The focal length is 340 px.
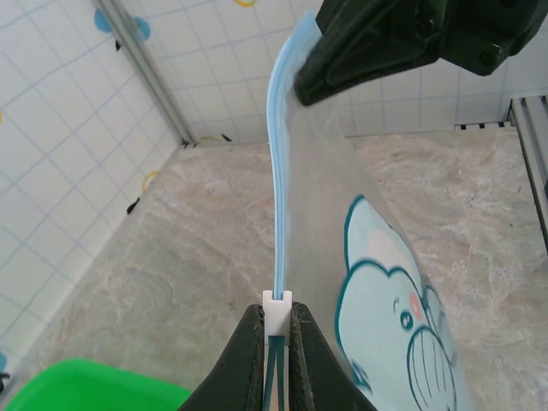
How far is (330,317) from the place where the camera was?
12.4cm

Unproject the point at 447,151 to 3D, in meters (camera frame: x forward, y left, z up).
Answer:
(0.564, -0.295, 0.095)

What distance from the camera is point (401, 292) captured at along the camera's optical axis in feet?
0.549

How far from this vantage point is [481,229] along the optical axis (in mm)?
447

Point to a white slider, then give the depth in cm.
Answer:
(276, 306), 9.1 cm

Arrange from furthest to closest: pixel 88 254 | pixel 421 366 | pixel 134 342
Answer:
pixel 88 254 → pixel 134 342 → pixel 421 366

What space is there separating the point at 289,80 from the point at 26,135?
605mm

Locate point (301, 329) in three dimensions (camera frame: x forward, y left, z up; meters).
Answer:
(0.076, -0.007, -0.028)

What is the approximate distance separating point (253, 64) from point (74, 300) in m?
0.573

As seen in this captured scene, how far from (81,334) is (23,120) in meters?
0.367

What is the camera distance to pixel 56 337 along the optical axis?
0.546 meters

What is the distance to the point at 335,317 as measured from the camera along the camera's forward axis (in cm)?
12.6

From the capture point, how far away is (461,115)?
2.132ft

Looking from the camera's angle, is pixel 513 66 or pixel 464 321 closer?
pixel 464 321

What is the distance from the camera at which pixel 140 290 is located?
0.560 meters

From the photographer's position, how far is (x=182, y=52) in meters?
0.728

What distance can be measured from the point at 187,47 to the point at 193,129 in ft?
0.732

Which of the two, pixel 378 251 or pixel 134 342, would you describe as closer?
pixel 378 251
